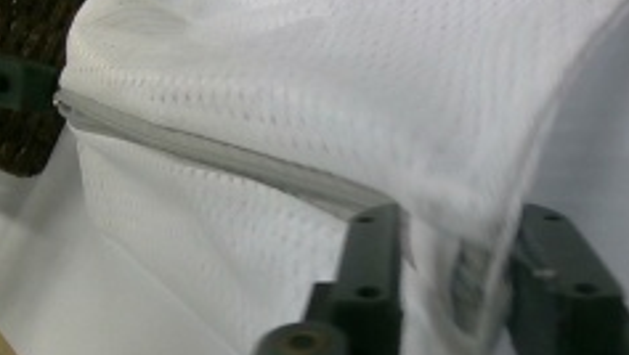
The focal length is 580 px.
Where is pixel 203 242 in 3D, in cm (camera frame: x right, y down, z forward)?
(-3.8, 2.3, 21.0)

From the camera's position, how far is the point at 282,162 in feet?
0.56

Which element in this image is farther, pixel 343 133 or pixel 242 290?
pixel 242 290

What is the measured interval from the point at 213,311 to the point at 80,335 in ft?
0.41

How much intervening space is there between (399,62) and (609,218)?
0.276 feet

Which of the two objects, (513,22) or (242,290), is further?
(242,290)

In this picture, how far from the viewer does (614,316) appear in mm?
65

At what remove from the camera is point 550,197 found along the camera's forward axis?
0.14m

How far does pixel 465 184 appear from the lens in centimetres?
10.9

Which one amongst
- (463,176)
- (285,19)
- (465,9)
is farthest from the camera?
(285,19)

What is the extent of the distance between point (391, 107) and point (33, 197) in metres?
0.38

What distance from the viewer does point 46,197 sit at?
42.7 centimetres

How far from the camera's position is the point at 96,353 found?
29.0 cm

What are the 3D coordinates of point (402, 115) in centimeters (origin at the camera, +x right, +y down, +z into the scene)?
(2.2, -1.5, 14.2)

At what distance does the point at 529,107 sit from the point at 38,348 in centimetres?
31.9

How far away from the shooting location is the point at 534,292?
7.5 cm

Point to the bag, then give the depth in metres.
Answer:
[375, 46], 0.197 metres

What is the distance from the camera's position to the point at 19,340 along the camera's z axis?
0.37 m
